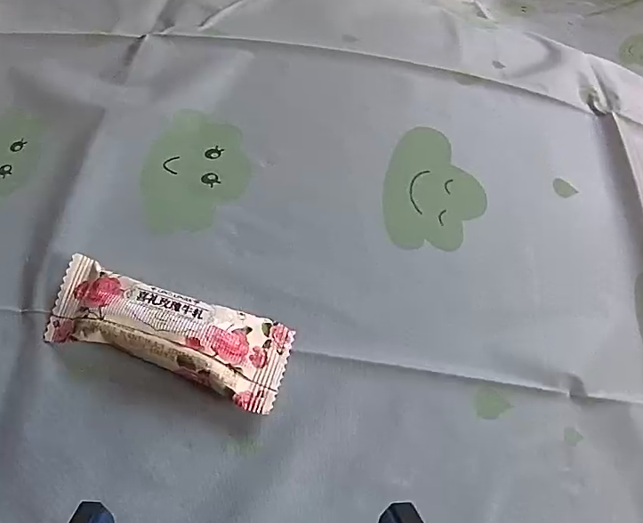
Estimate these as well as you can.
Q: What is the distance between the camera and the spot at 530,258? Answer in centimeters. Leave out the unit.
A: 21.4
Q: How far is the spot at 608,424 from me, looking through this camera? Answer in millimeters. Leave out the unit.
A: 178
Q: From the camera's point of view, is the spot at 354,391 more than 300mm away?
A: no
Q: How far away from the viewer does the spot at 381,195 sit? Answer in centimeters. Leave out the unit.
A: 22.2
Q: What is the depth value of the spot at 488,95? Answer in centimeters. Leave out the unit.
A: 26.8
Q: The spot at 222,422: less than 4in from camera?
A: no
